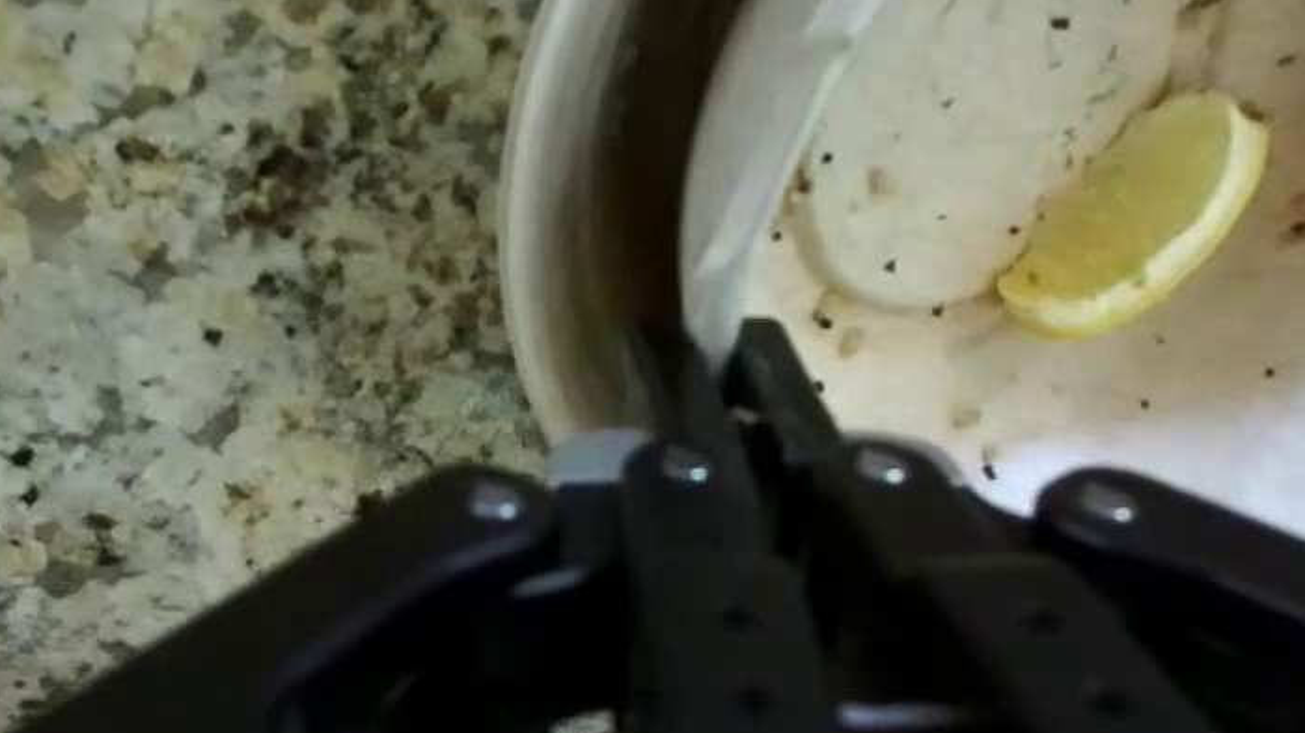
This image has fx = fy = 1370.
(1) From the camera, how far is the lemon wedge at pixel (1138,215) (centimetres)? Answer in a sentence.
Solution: From where the picture was taken, the lemon wedge at pixel (1138,215) is about 26.1 centimetres away.
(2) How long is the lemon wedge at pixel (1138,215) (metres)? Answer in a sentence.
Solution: In the real world, the longest dimension of the lemon wedge at pixel (1138,215) is about 0.055 metres.
